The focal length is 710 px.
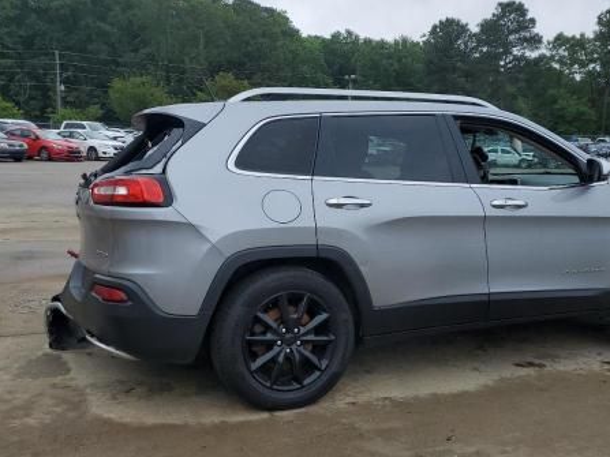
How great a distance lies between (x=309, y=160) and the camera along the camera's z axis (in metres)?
4.01

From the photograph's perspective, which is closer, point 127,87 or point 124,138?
point 124,138

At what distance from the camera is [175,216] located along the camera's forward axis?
143 inches

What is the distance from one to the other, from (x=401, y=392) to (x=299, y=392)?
2.33ft

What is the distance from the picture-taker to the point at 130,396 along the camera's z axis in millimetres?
4208

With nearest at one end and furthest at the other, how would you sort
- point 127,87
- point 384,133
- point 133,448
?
point 133,448, point 384,133, point 127,87

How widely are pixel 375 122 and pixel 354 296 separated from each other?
1053 mm

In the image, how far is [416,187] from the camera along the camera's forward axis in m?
4.16

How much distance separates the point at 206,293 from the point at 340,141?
1.18 meters

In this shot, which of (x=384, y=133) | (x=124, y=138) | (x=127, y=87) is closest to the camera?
(x=384, y=133)

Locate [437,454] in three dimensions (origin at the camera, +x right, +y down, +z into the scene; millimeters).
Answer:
(651, 1115, 3461)

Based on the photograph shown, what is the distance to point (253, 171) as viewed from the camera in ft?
12.7

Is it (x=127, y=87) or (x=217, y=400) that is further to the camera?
(x=127, y=87)

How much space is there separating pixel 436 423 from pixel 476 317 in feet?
2.68

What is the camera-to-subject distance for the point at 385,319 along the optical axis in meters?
4.10

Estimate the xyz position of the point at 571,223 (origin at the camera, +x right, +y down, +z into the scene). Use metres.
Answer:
(1.75, -0.04, 4.59)

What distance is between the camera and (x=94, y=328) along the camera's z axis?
3916 millimetres

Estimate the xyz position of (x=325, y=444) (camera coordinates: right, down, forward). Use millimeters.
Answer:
(104, 1084, 3571)

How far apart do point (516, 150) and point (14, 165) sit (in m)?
24.8

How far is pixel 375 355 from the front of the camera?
503 cm

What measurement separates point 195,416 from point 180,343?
0.48 metres

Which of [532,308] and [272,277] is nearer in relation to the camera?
[272,277]

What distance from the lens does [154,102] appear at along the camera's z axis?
247 ft
